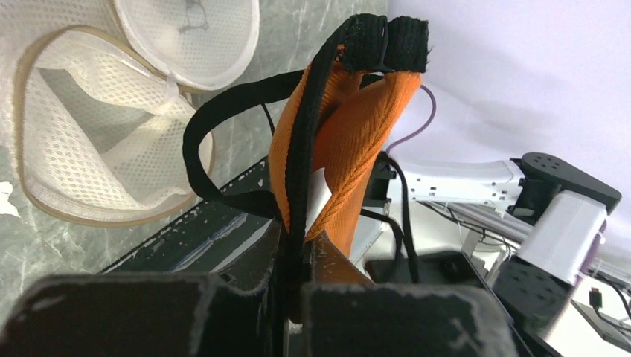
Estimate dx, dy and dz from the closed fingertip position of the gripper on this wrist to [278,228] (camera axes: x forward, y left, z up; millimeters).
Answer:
(-34, 7, 0)

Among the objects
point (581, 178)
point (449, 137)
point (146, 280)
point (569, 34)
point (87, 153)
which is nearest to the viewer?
point (146, 280)

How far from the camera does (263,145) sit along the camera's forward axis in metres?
0.464

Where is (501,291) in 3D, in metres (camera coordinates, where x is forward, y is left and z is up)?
(0.291, -0.170, -0.102)

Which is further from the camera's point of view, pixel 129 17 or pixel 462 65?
pixel 462 65

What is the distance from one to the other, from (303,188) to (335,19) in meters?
0.455

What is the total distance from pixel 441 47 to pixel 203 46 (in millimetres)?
468

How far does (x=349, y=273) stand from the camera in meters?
0.079

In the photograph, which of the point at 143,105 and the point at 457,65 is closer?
the point at 143,105

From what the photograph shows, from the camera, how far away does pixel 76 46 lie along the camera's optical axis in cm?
19.8

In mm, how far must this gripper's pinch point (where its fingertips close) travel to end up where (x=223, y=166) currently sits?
298

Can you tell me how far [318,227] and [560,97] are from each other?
0.599 metres

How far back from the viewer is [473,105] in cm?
62.6

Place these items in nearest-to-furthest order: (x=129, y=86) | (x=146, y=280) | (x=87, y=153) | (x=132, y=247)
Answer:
(x=146, y=280), (x=87, y=153), (x=129, y=86), (x=132, y=247)

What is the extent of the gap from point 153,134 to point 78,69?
4.49 inches

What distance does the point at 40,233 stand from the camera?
11.15 inches

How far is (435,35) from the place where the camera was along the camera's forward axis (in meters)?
0.599

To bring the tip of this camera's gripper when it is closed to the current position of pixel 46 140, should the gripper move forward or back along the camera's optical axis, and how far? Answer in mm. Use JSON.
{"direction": "forward", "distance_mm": 43}

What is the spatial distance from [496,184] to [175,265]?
1.511ft

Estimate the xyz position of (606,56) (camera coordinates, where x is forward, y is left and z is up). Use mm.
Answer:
(462, -424, 180)

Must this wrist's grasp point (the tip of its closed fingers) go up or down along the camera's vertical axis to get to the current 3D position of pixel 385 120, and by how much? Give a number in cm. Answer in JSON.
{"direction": "up", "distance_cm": 3.8}

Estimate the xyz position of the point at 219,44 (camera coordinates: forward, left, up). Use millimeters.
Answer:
(334, 100, 143)

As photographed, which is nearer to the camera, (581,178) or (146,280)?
(146,280)

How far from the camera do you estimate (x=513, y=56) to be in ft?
1.758

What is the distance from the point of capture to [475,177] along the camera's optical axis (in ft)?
1.532

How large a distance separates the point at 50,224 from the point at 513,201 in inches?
22.29

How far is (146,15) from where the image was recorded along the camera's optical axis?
0.266 meters
